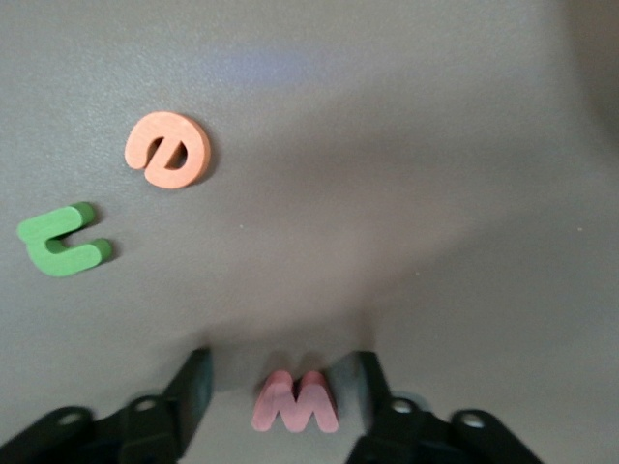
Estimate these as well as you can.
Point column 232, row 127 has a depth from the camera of 13 centimeters.
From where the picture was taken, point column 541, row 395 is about 16 centimeters away.
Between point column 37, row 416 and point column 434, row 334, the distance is 17 centimeters.
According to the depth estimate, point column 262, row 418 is 15 centimeters from the camera.
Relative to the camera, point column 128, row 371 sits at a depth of 15 centimeters.
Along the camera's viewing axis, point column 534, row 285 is 15 centimeters out.
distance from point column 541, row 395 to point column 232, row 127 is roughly 17 centimeters
